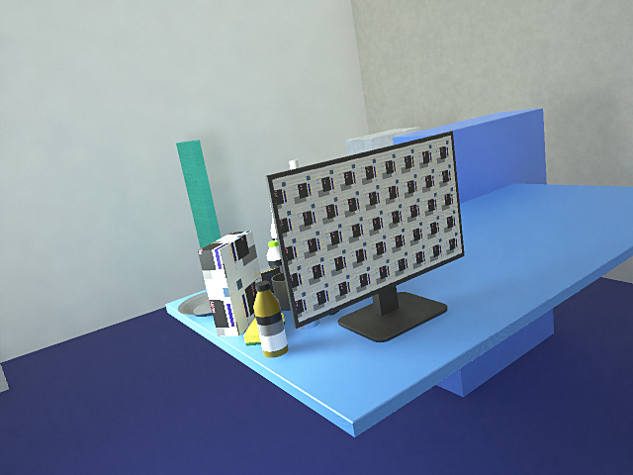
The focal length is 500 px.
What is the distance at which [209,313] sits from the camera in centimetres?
133.8

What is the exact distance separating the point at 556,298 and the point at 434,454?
1.116 m

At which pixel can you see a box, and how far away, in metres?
(231, 281), 1.198 metres

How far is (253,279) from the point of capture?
1.289m

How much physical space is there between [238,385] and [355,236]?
1.943m

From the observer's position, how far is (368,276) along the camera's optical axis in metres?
1.117

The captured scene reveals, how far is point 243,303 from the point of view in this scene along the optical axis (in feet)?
4.071

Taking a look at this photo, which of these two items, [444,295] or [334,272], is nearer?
[334,272]

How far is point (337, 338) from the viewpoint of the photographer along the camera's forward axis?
1115 mm

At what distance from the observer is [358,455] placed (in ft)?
6.779

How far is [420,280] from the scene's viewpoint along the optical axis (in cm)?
137.2

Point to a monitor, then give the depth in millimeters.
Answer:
(368, 234), 1102 millimeters

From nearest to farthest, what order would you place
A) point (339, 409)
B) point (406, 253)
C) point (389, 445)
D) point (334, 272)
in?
1. point (339, 409)
2. point (334, 272)
3. point (406, 253)
4. point (389, 445)

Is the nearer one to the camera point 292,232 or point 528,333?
point 292,232

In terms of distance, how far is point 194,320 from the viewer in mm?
1365

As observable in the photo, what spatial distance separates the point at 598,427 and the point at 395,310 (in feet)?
4.488

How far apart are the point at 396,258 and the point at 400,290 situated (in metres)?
0.198

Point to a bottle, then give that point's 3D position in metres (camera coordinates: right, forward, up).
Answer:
(269, 322), at (-0.099, 1.058, -0.178)

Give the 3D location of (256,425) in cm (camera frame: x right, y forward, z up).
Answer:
(-28.4, 238.7, -89.1)

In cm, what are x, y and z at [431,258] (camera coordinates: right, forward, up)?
(28.0, 122.1, -5.2)
